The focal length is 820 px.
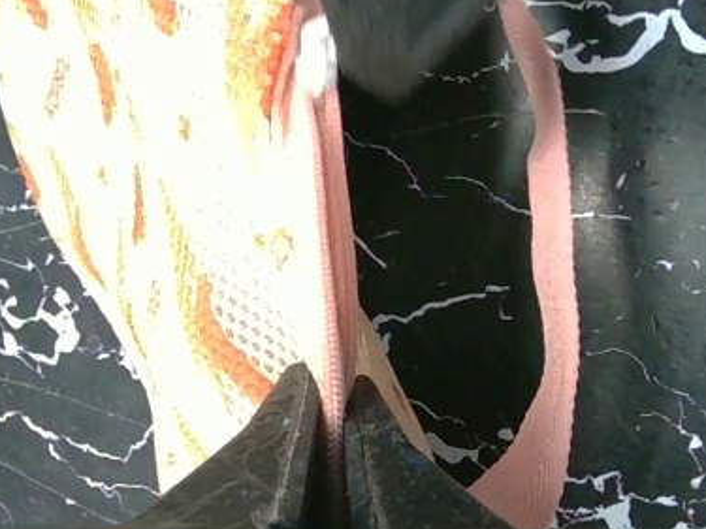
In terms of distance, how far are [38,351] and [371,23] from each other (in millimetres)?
233

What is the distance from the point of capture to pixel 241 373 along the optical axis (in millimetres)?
160

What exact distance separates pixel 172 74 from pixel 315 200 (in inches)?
2.12

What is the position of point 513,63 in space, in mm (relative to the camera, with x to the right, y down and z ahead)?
(45, -57, 233)

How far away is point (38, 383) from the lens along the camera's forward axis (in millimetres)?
312

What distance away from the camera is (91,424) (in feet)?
0.991

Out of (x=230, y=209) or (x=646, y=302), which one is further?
(x=646, y=302)

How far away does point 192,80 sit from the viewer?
0.164 meters

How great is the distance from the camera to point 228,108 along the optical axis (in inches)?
6.12

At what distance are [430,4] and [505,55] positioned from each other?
0.117m

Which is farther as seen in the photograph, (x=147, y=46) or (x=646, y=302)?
(x=646, y=302)

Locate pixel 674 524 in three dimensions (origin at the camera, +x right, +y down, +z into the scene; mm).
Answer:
(88, 71, 220)

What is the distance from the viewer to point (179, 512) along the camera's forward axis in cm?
8.2

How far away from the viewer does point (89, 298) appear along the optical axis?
0.300 metres

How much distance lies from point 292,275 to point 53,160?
140mm

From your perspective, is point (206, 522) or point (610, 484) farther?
point (610, 484)

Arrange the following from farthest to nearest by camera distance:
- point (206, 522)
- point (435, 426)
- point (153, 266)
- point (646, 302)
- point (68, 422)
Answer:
point (68, 422)
point (435, 426)
point (646, 302)
point (153, 266)
point (206, 522)

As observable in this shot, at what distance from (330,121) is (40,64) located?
0.146 m

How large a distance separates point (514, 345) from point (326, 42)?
124 millimetres

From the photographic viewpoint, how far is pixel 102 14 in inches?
8.09

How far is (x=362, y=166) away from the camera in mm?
253

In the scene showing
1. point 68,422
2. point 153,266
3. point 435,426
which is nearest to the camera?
point 153,266

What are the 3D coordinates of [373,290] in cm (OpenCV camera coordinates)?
(0.6, 0.8, 25.3)
